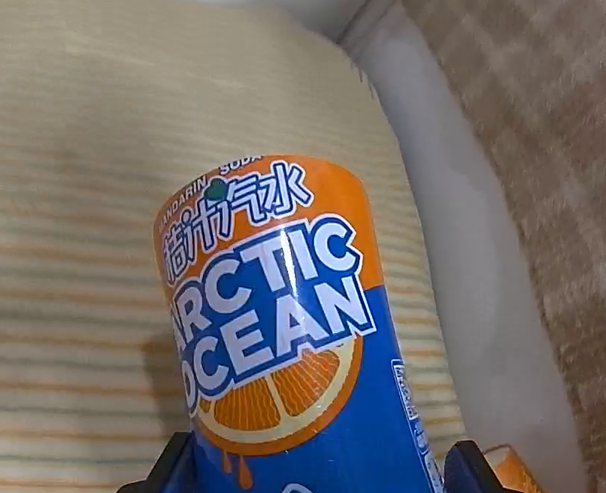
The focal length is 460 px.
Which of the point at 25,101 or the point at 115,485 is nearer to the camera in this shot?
the point at 115,485

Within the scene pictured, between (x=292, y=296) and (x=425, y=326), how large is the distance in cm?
16.6

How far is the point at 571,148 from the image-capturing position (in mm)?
206

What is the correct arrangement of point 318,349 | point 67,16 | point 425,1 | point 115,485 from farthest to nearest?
1. point 425,1
2. point 67,16
3. point 115,485
4. point 318,349

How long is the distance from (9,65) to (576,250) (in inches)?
12.20

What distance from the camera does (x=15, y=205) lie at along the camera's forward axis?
168 millimetres

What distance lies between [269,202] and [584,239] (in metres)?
0.177

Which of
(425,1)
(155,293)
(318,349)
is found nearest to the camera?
(318,349)

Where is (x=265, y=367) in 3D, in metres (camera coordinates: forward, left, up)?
(0.083, 0.007, -0.022)

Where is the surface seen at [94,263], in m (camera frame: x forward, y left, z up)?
(0.174, 0.085, -0.005)

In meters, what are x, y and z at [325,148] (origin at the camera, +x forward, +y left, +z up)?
(0.265, -0.013, 0.058)

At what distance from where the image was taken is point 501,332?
0.237 meters

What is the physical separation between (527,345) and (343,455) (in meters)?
0.185

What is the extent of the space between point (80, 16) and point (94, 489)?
0.261 meters

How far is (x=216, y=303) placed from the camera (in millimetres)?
91

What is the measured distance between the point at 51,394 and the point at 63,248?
0.059m

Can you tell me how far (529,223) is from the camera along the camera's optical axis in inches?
8.98

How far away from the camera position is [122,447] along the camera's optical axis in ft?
0.478

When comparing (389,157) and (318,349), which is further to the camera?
(389,157)

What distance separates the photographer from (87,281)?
16.9 centimetres

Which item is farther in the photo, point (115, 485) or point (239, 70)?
point (239, 70)

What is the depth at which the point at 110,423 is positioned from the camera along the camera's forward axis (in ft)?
0.486

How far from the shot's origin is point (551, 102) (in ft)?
0.716
